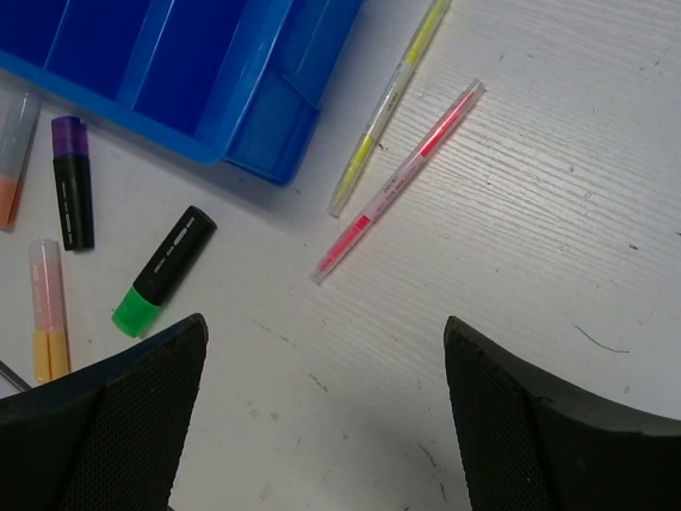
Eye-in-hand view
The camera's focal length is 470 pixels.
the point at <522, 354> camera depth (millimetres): 255
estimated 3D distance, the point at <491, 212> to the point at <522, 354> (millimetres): 81
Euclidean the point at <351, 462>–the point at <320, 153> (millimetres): 198
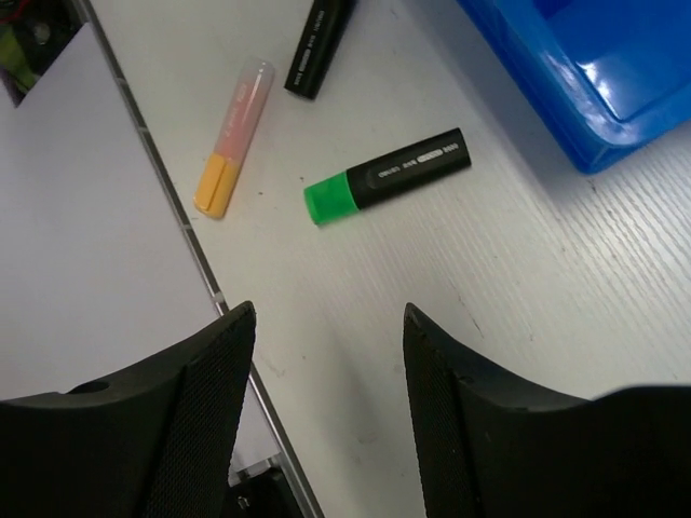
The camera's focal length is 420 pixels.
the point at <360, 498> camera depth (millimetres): 281
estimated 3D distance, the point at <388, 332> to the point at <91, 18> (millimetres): 378
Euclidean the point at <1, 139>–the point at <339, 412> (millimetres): 440
